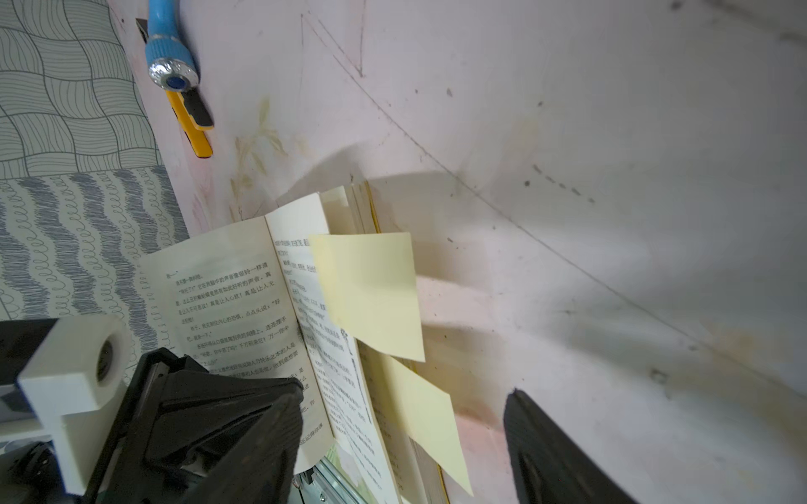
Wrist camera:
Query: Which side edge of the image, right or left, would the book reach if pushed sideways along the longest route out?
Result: right
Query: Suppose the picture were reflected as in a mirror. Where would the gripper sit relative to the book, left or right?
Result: left
